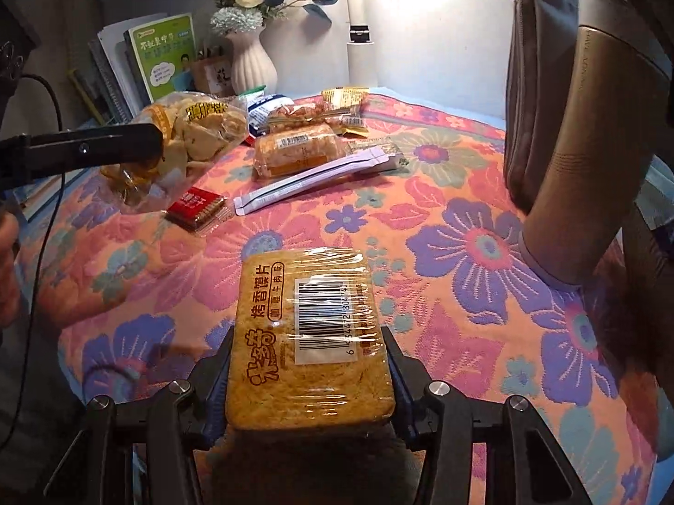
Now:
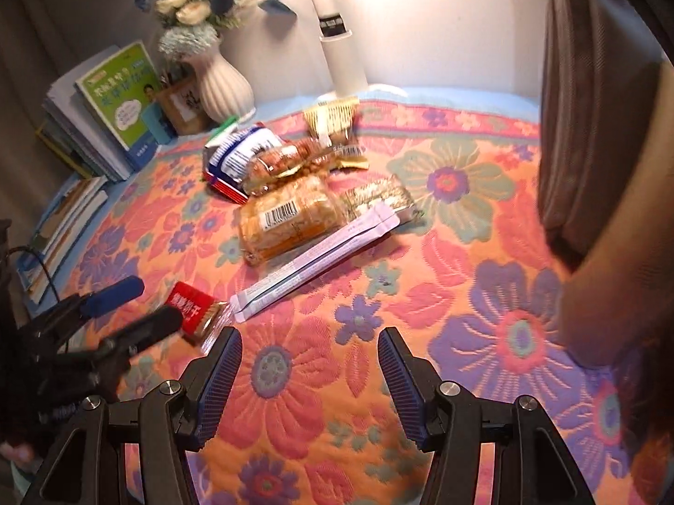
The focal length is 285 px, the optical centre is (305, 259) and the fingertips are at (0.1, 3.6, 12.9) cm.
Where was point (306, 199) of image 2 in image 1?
[317, 134]
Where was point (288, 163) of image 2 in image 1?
[305, 114]
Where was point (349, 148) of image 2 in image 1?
[354, 118]
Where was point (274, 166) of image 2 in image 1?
[293, 112]
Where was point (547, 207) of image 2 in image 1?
[510, 165]
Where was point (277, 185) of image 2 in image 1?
[293, 127]
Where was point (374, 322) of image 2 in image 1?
[359, 222]
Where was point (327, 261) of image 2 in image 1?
[325, 176]
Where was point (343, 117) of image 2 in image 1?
[354, 98]
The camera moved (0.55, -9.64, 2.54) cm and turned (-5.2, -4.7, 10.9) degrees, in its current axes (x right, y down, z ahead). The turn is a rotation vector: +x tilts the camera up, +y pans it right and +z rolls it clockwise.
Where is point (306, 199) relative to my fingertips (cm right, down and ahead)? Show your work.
In image 1: (317, 134)
Lens distortion: too large to triangulate
Depth ≈ 21.5 cm
Right of the camera = (x − centre x) × depth / focal length = (306 − 305) × 21.5 / 285 = 0.1 cm
Down from the camera = (y − centre y) × depth / focal length = (199 − 259) × 21.5 / 285 = -4.5 cm
From the fingertips = (right, down, depth) − fingertips = (0.1, -4.5, 21.5) − (0.1, 3.6, 12.9) = (0.0, -8.1, 8.6) cm
Would the fingertips close on that exact spot? no
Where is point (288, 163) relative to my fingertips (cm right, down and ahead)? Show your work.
In image 1: (305, 114)
Lens distortion: too large to triangulate
Depth ≈ 23.7 cm
Right of the camera ≈ -1.5 cm
Down from the camera ≈ -8.3 cm
From the fingertips = (right, down, depth) − fingertips = (-1.5, -8.3, 23.7) − (0.1, 3.6, 12.9) = (-1.6, -11.9, 10.8) cm
Would the fingertips close on that exact spot? no
